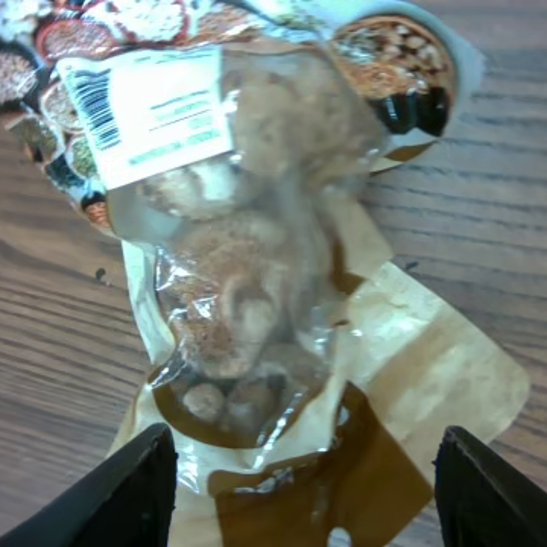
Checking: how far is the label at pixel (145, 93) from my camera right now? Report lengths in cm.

13.1 centimetres

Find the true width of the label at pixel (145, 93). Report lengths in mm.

39 millimetres

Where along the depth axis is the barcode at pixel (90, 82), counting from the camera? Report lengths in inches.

5.3 inches

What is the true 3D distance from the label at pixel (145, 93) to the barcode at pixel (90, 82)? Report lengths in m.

0.017 metres

